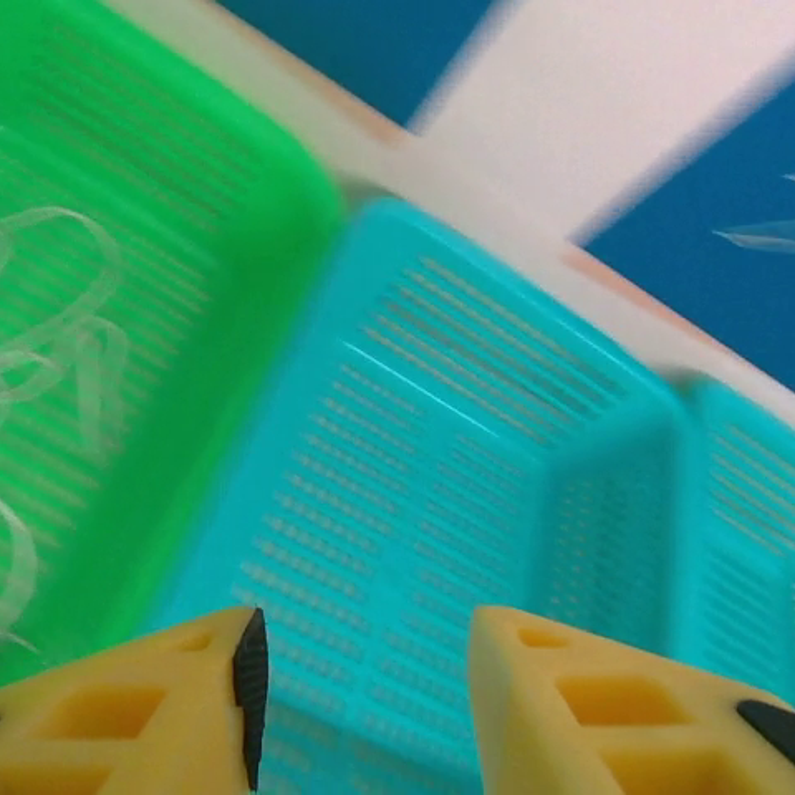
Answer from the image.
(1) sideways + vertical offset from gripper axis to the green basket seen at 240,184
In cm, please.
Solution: 7.2 to the left and 1.8 up
